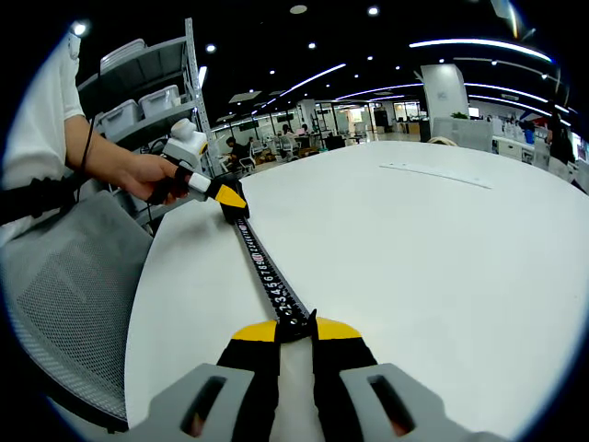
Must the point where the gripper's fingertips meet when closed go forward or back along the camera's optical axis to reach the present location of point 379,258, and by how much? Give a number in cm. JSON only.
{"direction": "forward", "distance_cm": 4.7}

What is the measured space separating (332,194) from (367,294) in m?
0.24

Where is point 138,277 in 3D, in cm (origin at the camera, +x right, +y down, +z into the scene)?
(-29.1, 8.9, 26.3)

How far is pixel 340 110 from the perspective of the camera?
17.426ft

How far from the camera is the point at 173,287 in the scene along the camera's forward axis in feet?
0.65

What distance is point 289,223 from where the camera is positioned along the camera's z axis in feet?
0.93

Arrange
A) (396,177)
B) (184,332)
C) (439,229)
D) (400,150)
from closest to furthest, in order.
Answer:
(184,332)
(439,229)
(396,177)
(400,150)

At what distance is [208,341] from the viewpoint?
12.7cm

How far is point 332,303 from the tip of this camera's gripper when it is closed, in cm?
2.8

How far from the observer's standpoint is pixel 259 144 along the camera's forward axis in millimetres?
5224

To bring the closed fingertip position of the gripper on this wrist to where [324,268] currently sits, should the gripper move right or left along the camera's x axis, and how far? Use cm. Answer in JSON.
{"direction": "right", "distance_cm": 2.2}

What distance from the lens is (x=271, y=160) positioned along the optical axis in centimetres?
527.4

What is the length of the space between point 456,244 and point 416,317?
0.10m

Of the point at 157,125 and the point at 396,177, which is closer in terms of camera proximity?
the point at 396,177

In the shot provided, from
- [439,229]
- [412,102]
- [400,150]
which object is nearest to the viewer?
[439,229]

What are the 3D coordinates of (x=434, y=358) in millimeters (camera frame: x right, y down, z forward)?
(83, 78, 76)

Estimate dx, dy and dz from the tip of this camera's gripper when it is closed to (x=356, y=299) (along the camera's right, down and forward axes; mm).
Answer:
(42, -8, 13)

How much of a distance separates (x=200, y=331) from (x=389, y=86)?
6951 millimetres

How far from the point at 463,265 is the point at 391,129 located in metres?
6.65

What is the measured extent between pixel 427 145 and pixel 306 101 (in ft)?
18.53

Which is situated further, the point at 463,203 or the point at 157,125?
the point at 157,125

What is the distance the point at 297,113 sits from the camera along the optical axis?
211.18 inches

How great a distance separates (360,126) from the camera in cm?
523.2

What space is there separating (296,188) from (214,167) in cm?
83.9

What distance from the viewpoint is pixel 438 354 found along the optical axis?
7.7cm

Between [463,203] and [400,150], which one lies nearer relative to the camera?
[463,203]

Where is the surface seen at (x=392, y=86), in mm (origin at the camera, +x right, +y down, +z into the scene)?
(3005, -4511, 4369)
